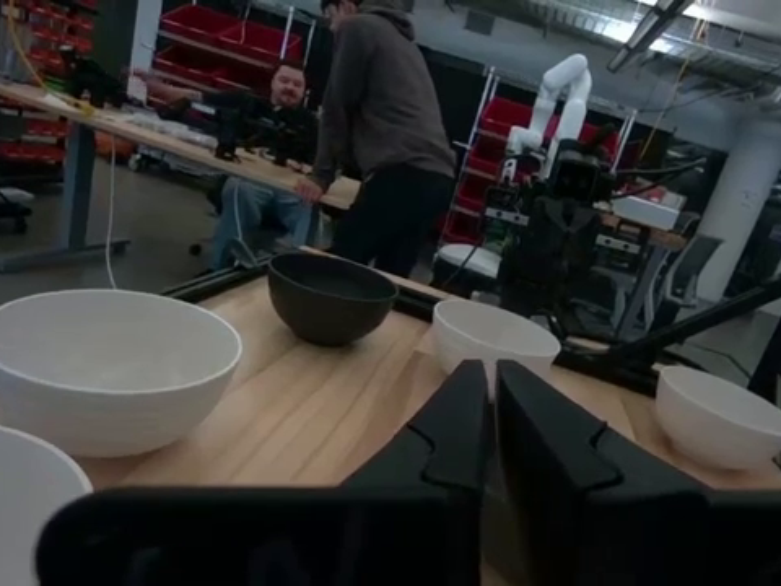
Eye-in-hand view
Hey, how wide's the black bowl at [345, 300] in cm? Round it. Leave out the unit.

13

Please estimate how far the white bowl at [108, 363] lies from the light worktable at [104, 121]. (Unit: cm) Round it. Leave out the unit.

261

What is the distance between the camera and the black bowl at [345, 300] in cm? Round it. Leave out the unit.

56

